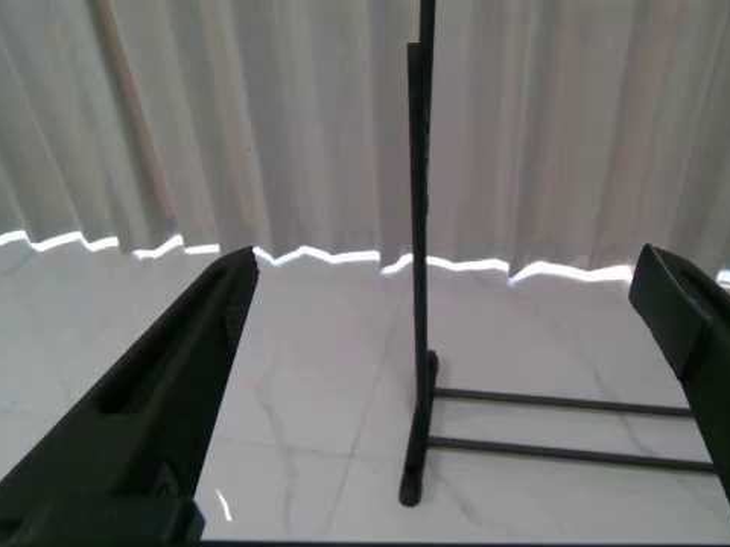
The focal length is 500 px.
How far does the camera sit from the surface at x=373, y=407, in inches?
The camera is 42.4 in from the surface at x=373, y=407.
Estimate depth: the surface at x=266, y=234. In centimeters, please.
Looks like 160.9 cm.
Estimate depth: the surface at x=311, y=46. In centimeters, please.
It's roughly 128.1 cm from the lens.
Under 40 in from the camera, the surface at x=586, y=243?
no
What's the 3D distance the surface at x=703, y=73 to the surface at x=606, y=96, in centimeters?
It's about 22.6 cm.
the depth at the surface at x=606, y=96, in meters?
Its depth is about 1.207 m.
